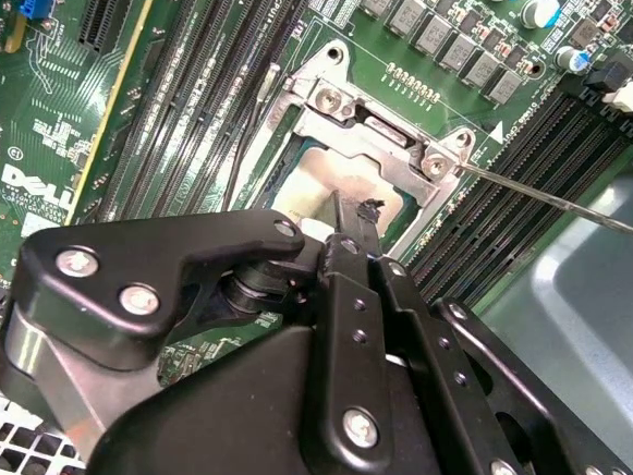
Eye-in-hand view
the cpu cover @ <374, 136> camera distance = 15.2 cm
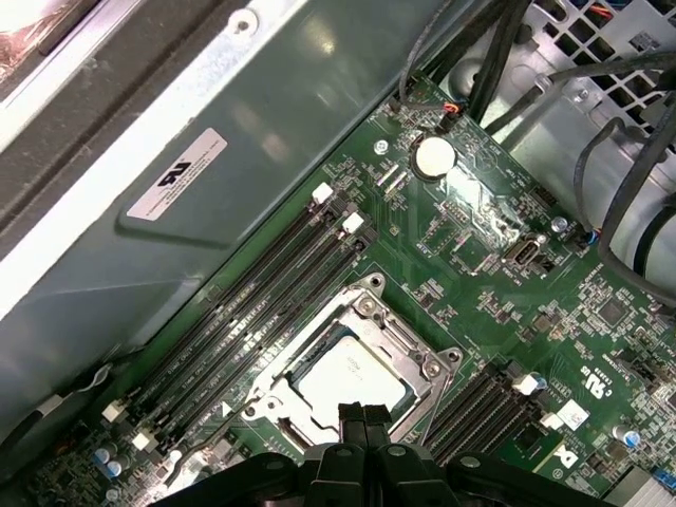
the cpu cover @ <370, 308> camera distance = 21.1 cm
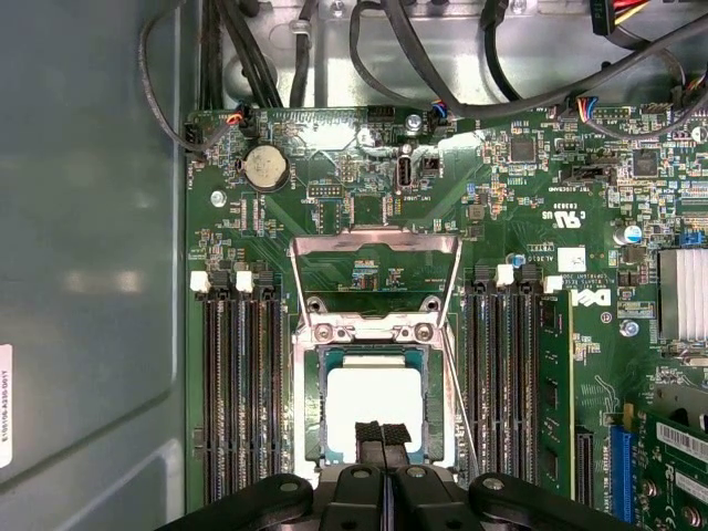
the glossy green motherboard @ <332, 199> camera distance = 21.0 cm
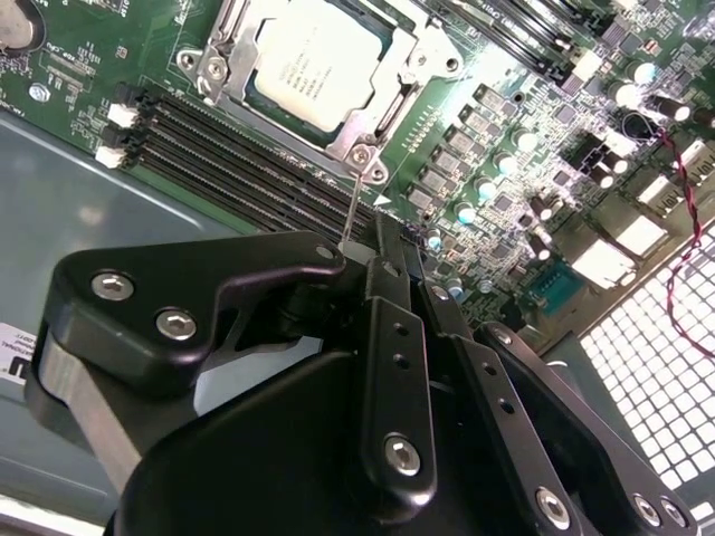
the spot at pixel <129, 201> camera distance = 20.5 cm
